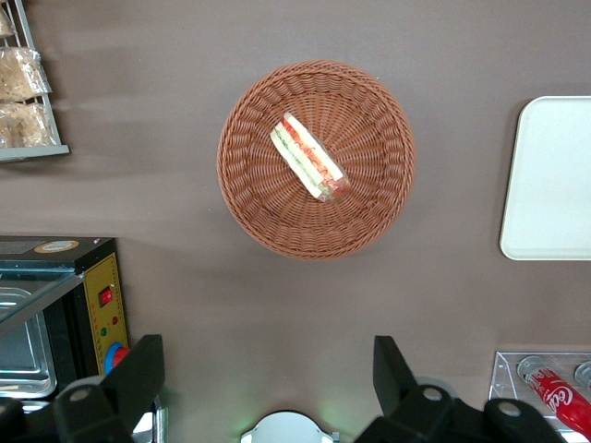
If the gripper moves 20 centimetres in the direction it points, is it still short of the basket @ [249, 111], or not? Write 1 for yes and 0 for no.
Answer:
1
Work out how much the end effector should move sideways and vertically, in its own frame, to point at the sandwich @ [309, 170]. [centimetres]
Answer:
The gripper should go 3.0 centimetres to the right and 7.3 centimetres up.
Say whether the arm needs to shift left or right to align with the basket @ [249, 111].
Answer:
The basket @ [249, 111]? left.
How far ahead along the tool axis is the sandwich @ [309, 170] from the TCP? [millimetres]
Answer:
Looks like 335 millimetres.
